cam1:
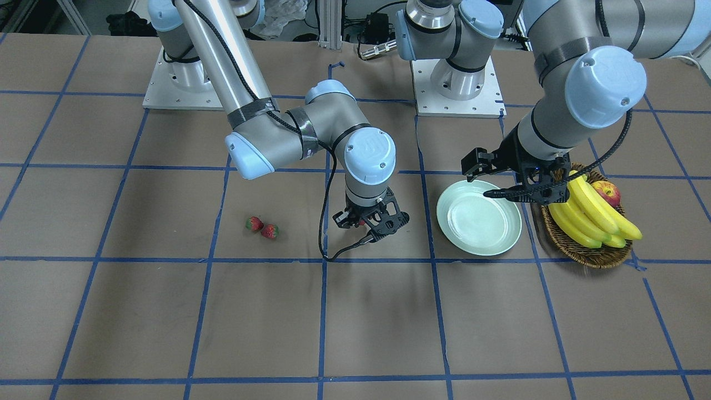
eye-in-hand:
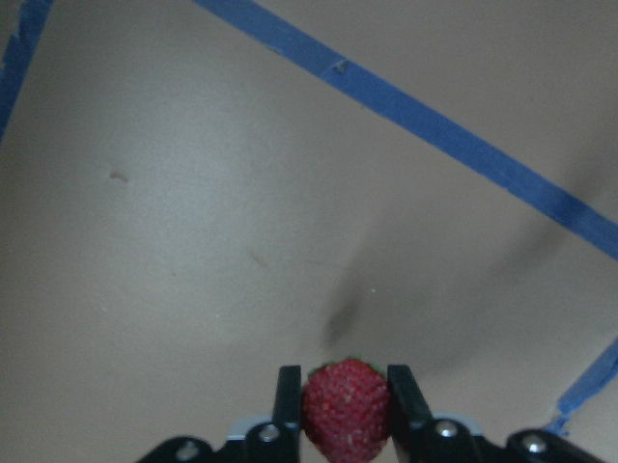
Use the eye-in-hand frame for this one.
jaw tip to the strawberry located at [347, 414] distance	2.7 centimetres.
